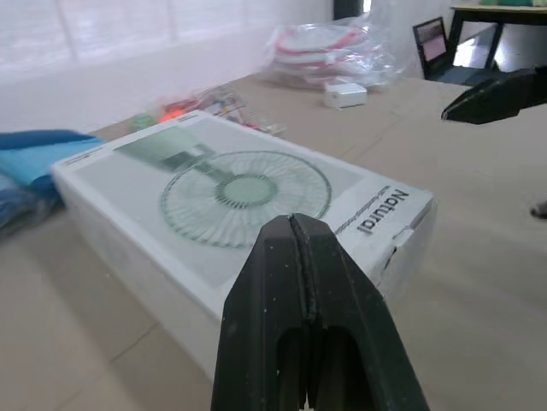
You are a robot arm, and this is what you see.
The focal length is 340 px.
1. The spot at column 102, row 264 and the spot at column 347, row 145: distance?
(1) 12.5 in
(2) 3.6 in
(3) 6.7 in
(1) 12.5 in
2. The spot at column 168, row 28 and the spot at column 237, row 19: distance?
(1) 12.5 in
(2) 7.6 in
(2) 7.6 in
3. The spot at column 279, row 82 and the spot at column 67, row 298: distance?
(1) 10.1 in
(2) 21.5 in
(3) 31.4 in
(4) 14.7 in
(2) 21.5 in
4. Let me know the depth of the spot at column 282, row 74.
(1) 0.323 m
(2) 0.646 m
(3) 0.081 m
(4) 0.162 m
(2) 0.646 m
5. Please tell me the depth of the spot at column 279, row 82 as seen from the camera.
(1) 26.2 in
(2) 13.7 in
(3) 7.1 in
(1) 26.2 in
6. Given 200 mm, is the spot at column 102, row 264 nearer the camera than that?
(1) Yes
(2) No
(2) No
